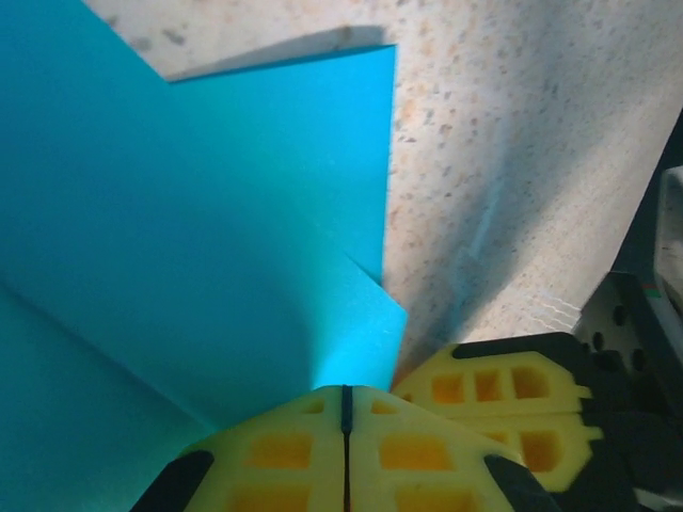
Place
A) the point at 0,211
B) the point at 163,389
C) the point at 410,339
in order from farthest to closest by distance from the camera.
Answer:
1. the point at 410,339
2. the point at 163,389
3. the point at 0,211

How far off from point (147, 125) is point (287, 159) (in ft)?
0.076

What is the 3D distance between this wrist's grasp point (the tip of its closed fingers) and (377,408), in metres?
0.016

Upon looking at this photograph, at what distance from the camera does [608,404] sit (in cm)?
11.1

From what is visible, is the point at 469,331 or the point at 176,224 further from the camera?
the point at 469,331

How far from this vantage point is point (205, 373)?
0.071 meters

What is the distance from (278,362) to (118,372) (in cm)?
3.1

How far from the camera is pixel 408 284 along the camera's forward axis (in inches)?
4.75

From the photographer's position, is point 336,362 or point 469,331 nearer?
point 336,362

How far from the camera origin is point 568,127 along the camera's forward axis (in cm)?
17.2

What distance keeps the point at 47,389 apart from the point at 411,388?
0.337ft

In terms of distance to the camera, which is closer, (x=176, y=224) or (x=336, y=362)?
(x=176, y=224)

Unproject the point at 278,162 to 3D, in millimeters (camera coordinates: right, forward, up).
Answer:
(-10, 66, 15)

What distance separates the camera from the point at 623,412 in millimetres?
108

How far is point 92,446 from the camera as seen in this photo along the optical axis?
6.0cm

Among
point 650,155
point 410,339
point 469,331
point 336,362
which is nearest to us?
point 336,362

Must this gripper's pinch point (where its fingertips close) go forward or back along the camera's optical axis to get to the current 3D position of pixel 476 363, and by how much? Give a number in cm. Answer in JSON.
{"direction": "forward", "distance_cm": 3.7}

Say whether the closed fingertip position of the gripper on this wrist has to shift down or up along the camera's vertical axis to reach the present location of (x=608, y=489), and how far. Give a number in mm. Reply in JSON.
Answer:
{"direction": "down", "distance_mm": 21}

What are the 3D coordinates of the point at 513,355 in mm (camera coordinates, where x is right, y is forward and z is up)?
(53, 128, -31)

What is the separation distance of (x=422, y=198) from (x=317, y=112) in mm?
47

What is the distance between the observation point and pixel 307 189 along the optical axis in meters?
0.073

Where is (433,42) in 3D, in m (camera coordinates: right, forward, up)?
(0.019, 0.085, 0.044)

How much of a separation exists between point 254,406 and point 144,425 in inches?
0.88

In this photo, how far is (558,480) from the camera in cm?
10.1

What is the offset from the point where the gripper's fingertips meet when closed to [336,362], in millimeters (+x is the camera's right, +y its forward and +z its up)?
(-2, 8, 8)

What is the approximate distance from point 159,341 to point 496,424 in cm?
9.5

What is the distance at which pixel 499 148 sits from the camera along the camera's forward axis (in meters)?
0.131
